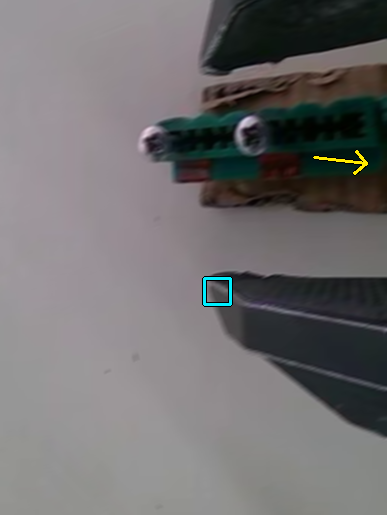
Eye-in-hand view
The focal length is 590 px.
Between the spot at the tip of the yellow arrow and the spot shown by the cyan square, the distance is 38 millimeters.
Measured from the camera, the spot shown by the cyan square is 95 millimeters away.
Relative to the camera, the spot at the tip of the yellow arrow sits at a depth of 107 millimeters.
